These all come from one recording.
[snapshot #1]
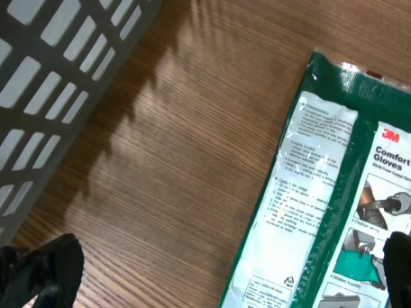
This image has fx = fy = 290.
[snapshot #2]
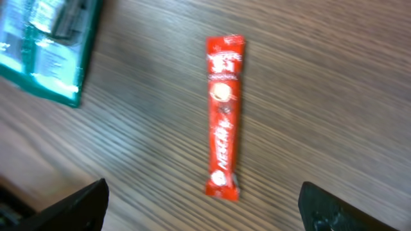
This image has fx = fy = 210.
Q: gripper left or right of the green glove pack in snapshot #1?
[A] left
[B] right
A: [A] left
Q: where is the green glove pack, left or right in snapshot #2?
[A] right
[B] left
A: [B] left
